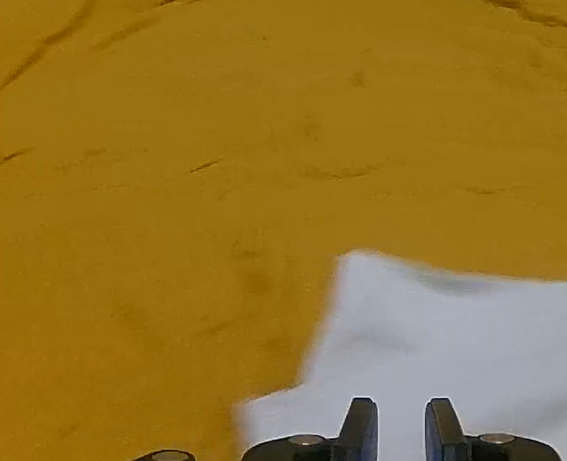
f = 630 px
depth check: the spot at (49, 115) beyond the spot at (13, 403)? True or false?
true
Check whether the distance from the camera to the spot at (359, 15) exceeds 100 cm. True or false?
false
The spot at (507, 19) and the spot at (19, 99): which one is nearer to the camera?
spot at (19, 99)
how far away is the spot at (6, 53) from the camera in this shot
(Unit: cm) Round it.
57
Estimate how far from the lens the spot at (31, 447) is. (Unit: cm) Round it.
26
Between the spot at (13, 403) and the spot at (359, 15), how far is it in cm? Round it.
55
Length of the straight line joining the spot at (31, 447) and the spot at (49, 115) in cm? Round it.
31
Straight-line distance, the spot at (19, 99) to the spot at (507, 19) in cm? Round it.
55
